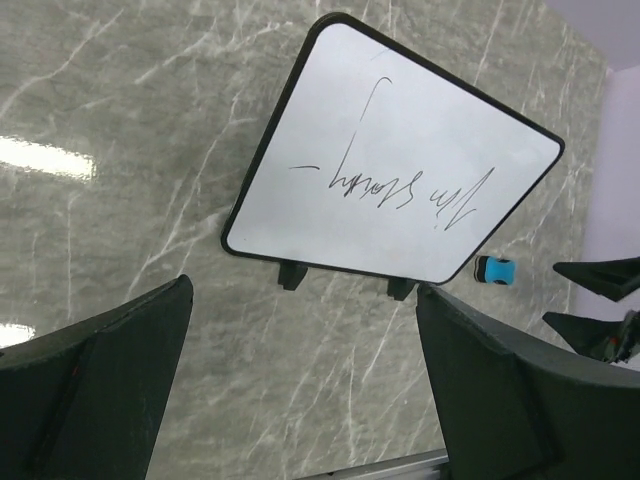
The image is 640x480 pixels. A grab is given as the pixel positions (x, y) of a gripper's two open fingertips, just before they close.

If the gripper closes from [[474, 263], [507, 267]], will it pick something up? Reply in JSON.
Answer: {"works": true}

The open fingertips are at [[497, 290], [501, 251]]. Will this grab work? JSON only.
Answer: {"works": true}

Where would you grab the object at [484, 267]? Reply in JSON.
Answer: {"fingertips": [[489, 289], [493, 251]]}

